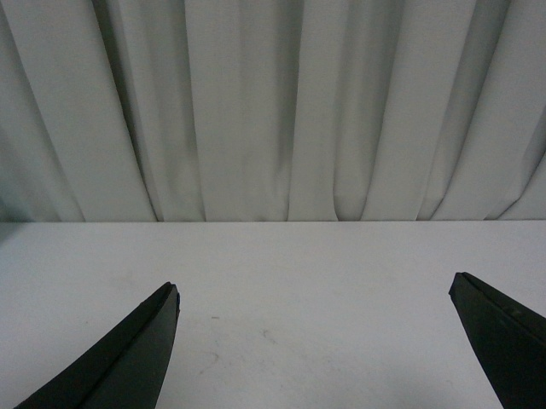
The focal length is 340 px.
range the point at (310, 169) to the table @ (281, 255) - 140 mm
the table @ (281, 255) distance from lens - 528 mm
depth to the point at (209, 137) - 493 mm
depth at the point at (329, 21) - 401 mm
